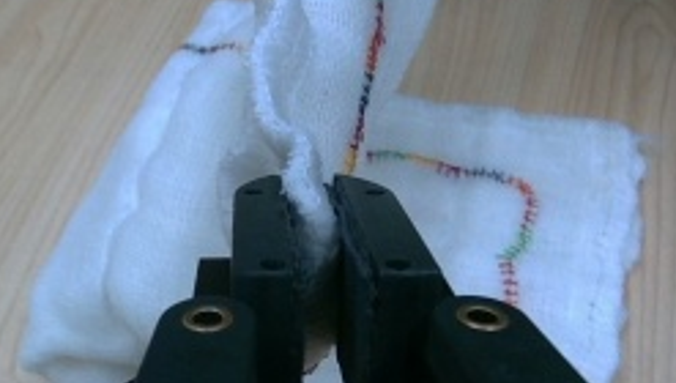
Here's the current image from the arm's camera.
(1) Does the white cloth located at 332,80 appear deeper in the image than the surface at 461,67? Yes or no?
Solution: no
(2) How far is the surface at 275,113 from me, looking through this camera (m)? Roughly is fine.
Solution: 0.10
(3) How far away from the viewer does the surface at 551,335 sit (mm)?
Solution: 174
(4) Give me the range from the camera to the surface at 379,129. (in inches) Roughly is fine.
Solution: 8
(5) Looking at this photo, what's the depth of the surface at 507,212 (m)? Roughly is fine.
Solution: 0.20
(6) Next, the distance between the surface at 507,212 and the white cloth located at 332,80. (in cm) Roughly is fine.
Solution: 11
